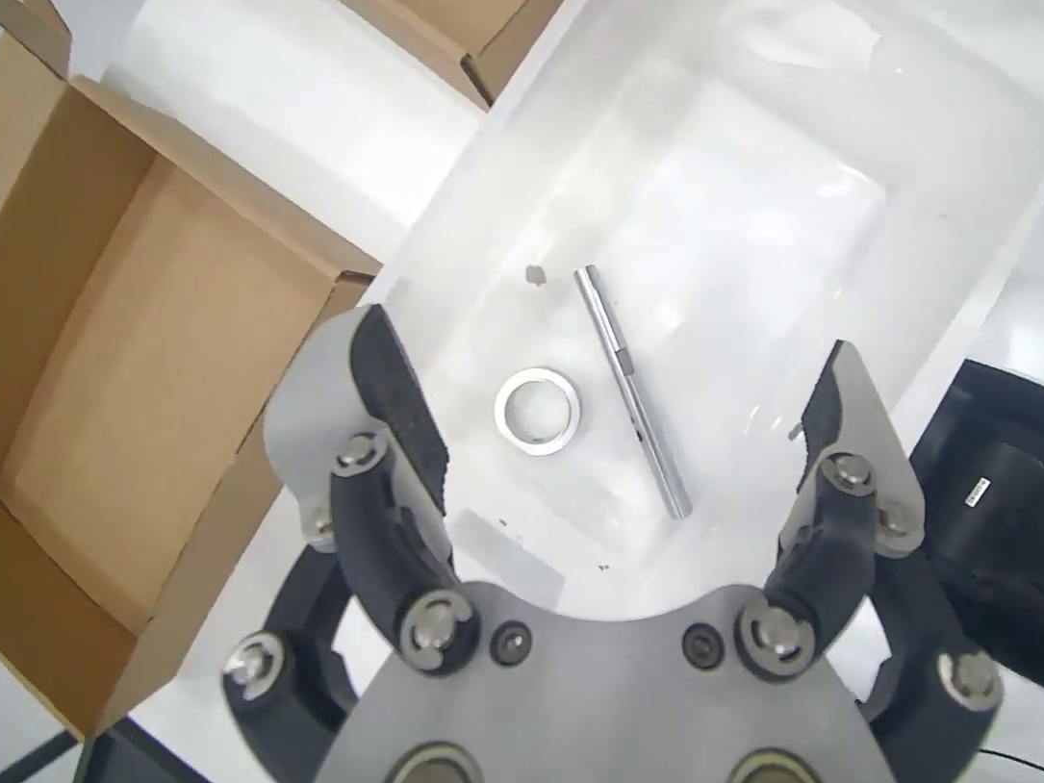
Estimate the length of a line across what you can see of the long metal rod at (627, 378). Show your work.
Actual size ≈ 15.9 cm
Endpoints: (582, 267), (683, 517)
Apparent size = sqrt((683 - 582)^2 + (517 - 267)^2) = 270 px
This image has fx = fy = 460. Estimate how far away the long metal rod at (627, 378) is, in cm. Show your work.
Distance = focal length * actual size / apparent size = 460 * 15.9 / 270 = 27.1 cm
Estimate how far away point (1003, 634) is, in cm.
49.0
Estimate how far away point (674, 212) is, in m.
0.278
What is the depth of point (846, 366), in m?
0.108
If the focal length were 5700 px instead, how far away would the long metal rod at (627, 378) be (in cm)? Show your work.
Distance = focal length * actual size / apparent size = 5700 * 15.9 / 270 = 335.7 cm
